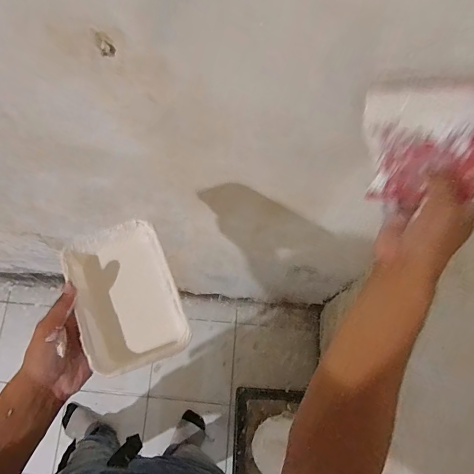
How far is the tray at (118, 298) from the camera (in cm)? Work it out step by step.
Edges: (101, 230), (145, 366)
Actual size ≈ 17.1 cm
Size in the image = √((145 - 101)² + (366 - 230)²) = 143 px
Focal length ≈ 380 px
Distance = focal length × actual size / size in the image = 380 × 17.1 / 143 = 45.4 cm
